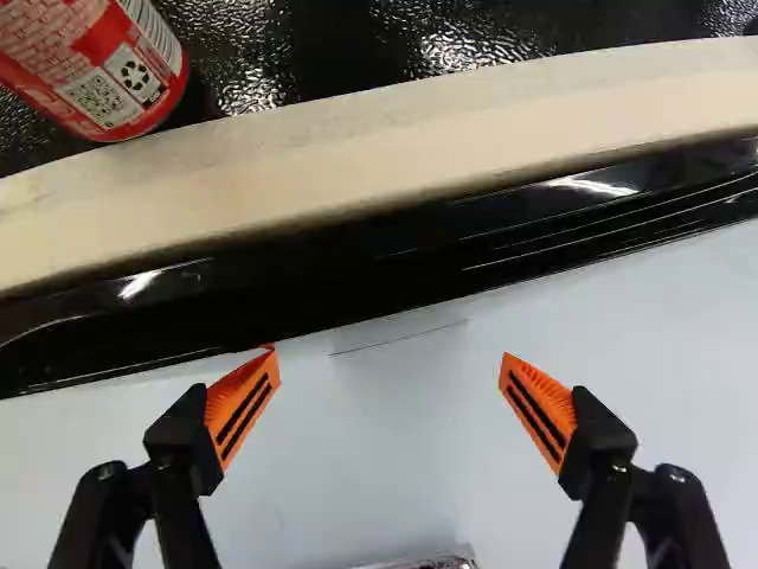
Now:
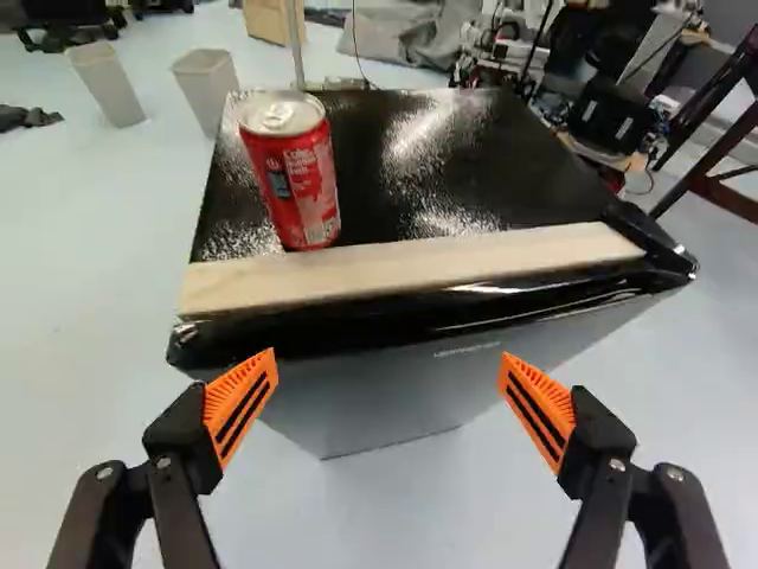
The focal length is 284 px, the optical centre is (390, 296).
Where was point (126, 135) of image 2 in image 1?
out of view
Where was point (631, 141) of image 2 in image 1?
out of view
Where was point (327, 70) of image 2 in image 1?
out of view
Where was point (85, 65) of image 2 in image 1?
out of view
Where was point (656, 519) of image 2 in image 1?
on the gripper
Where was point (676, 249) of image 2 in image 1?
out of view
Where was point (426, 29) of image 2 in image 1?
out of view
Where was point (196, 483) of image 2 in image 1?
on the gripper
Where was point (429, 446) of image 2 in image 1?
[435, 339]
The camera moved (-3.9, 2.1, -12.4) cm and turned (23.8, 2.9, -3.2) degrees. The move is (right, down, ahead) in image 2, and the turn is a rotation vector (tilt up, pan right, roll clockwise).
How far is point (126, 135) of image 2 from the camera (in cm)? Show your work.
Same point in image 1: out of view, so can't triangulate
Depth by eye ≈ 173.1 cm
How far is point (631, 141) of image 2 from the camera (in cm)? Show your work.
Same point in image 1: out of view, so can't triangulate
Depth by eye ≈ 121.0 cm
